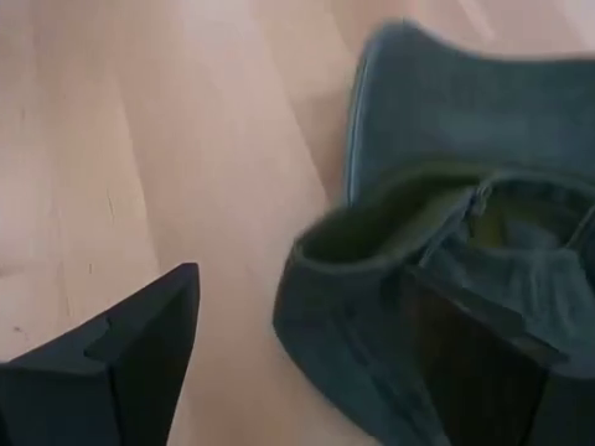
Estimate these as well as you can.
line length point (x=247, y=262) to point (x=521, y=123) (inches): 6.6
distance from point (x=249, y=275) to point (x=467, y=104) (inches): 6.1
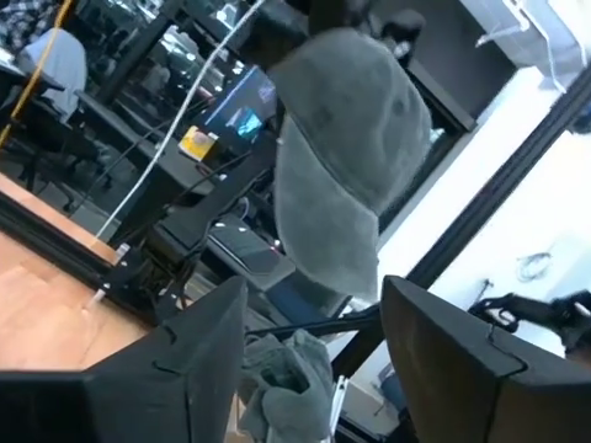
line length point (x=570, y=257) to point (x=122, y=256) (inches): 148.3
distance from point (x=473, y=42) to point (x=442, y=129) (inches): 31.1
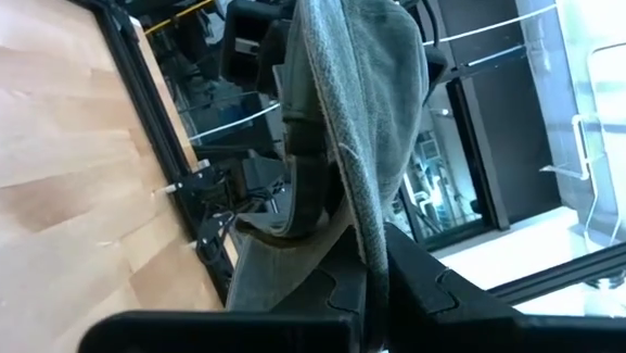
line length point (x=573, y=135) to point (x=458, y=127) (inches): 42.1
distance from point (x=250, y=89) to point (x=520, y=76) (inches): 157.3
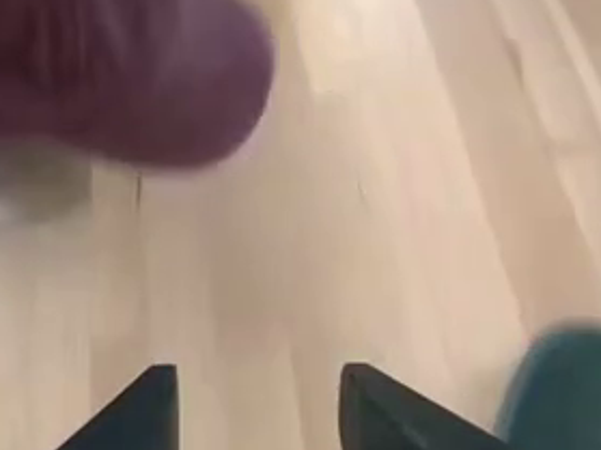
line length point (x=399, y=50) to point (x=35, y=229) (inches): 12.8
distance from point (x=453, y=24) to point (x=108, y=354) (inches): 14.5
